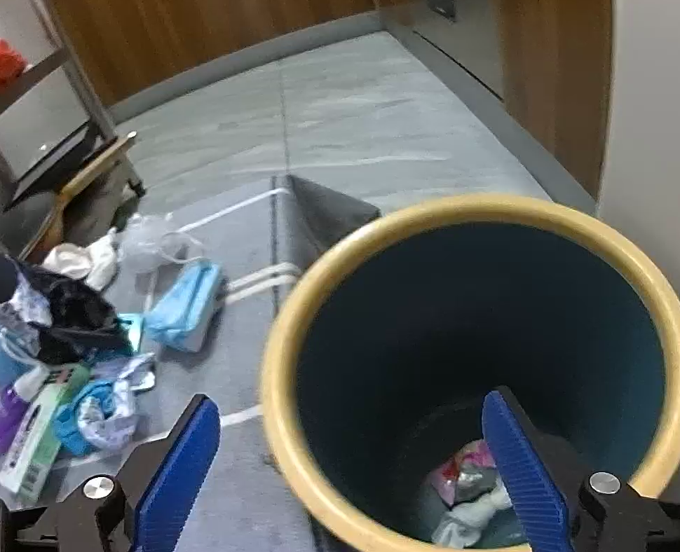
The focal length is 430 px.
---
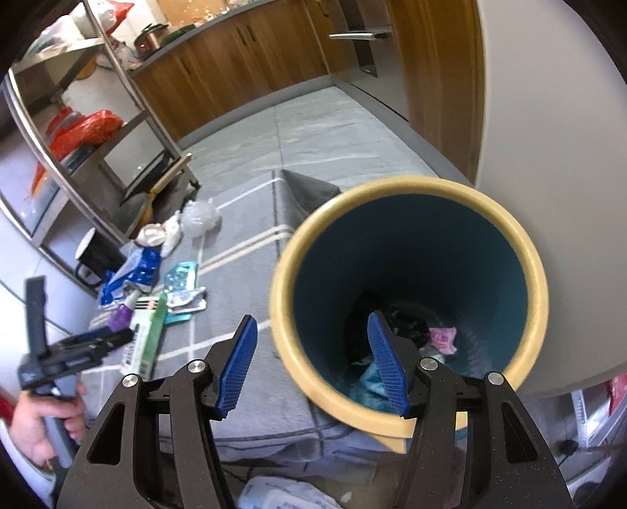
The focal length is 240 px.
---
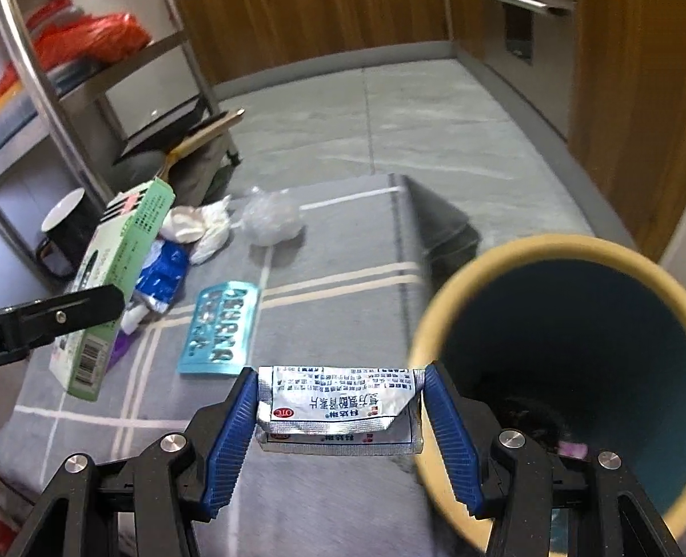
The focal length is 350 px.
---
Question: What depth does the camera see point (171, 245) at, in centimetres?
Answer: 37.3 cm.

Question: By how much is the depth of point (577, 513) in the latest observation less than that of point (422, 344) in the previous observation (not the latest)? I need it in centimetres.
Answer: 27.0 cm.

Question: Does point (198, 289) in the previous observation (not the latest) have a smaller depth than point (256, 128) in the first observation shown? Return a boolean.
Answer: True

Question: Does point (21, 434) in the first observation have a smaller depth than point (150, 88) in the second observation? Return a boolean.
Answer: True

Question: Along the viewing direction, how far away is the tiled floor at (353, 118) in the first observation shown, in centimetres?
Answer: 104.0 cm.

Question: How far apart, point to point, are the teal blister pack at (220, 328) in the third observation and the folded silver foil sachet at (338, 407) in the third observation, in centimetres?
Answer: 22.3 cm.

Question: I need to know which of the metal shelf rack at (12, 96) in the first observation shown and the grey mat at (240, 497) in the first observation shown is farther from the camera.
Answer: The metal shelf rack.

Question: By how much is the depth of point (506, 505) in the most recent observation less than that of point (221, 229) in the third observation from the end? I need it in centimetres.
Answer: 37.6 cm.

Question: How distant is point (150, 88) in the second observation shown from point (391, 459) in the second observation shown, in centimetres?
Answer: 209.9 cm.

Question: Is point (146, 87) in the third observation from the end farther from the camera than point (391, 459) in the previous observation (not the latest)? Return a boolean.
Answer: True

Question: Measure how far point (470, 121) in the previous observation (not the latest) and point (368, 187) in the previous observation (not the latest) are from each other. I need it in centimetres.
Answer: 30.7 cm.

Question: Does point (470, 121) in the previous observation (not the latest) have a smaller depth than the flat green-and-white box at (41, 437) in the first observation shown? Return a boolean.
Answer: False

